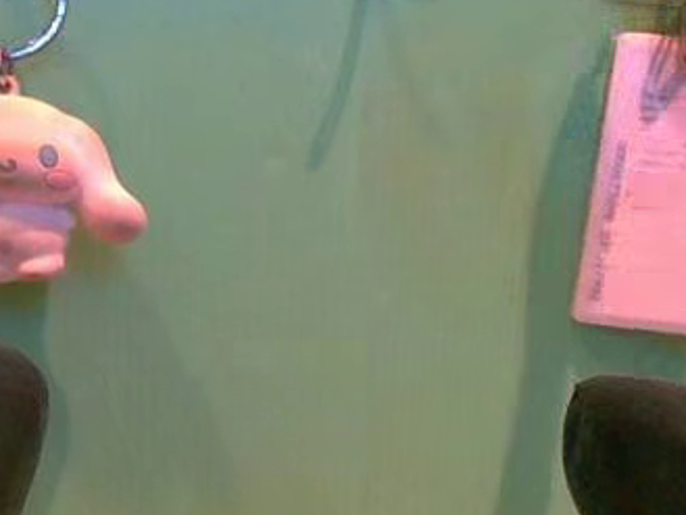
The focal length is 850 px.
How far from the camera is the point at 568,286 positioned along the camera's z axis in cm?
24.3

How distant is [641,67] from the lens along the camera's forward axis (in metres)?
0.241

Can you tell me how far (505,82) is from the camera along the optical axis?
22.6 cm

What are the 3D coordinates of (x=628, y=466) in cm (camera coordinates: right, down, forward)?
(3.0, 2.2, 9.1)

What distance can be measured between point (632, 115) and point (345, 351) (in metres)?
0.102

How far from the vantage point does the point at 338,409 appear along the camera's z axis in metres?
0.221

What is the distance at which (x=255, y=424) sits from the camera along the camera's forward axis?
21.2 cm

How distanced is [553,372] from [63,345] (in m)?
0.136

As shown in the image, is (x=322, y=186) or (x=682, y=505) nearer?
(x=682, y=505)

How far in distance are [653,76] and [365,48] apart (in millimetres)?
85

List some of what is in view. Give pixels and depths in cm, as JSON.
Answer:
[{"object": "white plush-dog keychain", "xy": [15, 182], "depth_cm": 16.0}, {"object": "green board", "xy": [255, 434], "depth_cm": 21.2}, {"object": "white tag", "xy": [680, 182], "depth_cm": 25.0}]

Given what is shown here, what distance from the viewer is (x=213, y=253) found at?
0.661 ft

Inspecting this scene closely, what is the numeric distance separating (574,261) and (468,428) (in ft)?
0.179

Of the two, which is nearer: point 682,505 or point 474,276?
point 682,505

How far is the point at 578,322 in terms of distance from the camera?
24.6 cm

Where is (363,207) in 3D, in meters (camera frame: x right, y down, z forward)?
(0.005, -0.012, 0.216)

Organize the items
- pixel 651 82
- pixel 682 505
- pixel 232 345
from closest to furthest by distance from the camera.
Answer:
pixel 682 505 → pixel 232 345 → pixel 651 82

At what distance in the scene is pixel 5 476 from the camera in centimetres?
8.4
